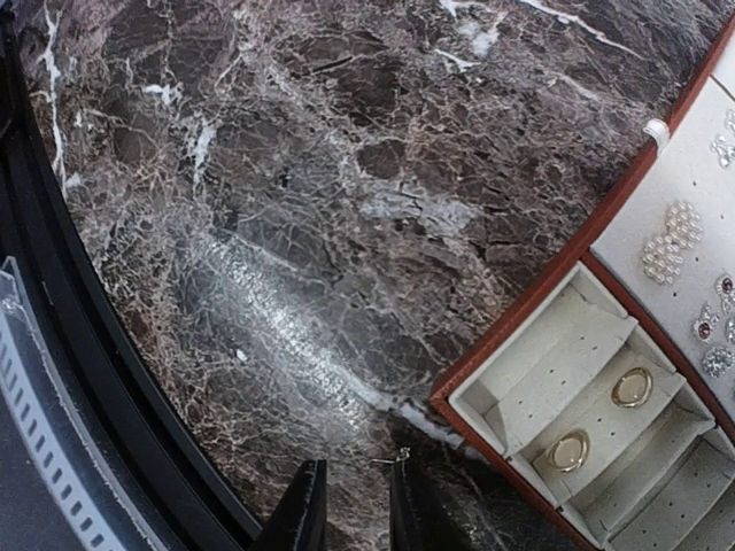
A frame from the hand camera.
As for the spot at pixel [362, 445] and the spot at pixel [459, 421], the farther away is the spot at pixel [362, 445].
As for the spot at pixel [236, 449] and the spot at pixel [113, 114], the farther away is the spot at pixel [113, 114].
As for the spot at pixel [674, 470] and the spot at pixel [433, 529], the farther away is the spot at pixel [674, 470].
Relative to the camera, the spot at pixel [666, 484] sits at a depth of 9.9 cm.
The distance from the spot at pixel [113, 114] to the spot at pixel [674, 470] is 30.4 cm.
The Euclidean distance from the spot at pixel [362, 445] to the spot at pixel [459, 421] measures 4.4 cm.
